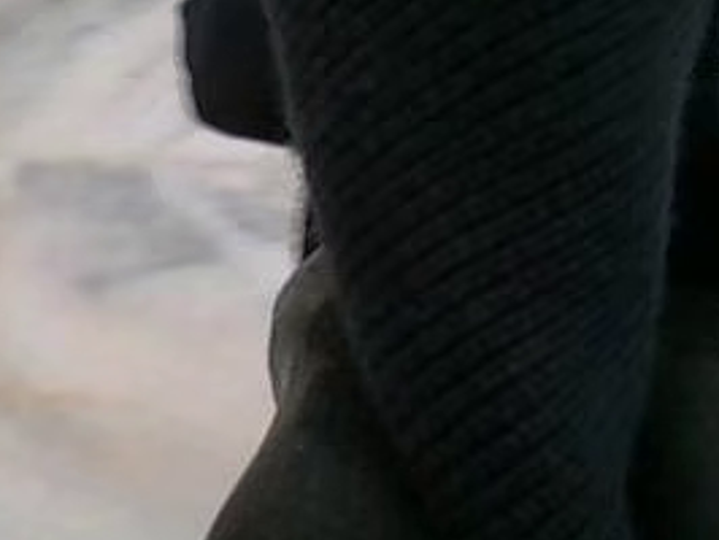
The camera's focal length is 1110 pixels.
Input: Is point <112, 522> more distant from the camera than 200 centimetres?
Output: no
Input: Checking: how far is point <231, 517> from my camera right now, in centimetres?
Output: 6.4 centimetres
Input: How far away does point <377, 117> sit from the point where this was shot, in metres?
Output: 0.059 metres
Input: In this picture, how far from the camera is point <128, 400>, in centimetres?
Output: 83.7 centimetres
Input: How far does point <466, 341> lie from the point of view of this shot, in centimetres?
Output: 5.7 centimetres
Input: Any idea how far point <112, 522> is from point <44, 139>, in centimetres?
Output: 33.6 centimetres
